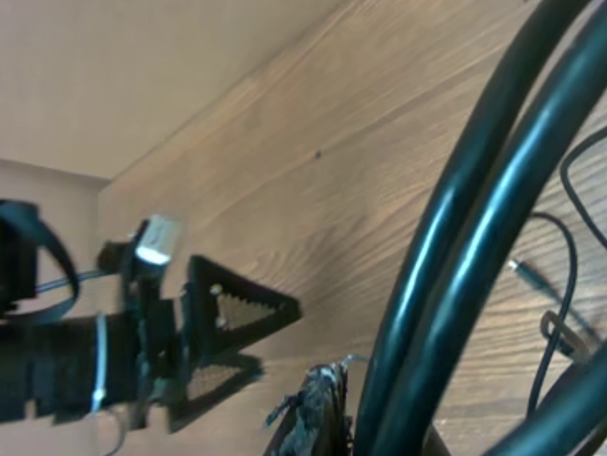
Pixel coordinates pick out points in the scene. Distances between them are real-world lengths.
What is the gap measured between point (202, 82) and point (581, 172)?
53.5 cm

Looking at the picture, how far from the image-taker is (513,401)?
0.41 m

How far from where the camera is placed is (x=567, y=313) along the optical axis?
38.5 centimetres

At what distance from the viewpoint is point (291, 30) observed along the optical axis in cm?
66.5

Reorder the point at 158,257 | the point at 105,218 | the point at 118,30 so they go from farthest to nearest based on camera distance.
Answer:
the point at 105,218 → the point at 118,30 → the point at 158,257

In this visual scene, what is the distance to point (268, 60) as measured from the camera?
715mm

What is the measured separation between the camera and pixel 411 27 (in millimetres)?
531

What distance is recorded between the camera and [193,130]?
2.767 ft

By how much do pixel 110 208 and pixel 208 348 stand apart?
0.79 metres

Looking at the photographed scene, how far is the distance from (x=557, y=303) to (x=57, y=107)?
2.330ft

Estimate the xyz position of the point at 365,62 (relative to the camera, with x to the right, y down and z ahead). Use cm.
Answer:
(6.8, -18.1, 57.7)

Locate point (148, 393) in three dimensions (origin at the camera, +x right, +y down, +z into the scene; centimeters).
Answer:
(-9.0, 9.8, 33.9)

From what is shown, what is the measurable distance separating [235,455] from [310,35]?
514 mm

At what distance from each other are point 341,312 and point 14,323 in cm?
31.0

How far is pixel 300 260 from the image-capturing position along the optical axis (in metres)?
0.62

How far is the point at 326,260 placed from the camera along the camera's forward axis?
1.935ft

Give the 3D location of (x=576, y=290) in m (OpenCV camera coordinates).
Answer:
(0.204, 0.047, 0.382)

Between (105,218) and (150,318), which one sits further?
(105,218)

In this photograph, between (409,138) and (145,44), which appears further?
(145,44)

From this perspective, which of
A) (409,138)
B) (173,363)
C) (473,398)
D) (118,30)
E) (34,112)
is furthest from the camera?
(34,112)

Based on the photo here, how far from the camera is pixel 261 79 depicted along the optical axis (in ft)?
2.36

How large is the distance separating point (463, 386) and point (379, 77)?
317mm

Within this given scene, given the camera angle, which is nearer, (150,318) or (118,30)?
(150,318)
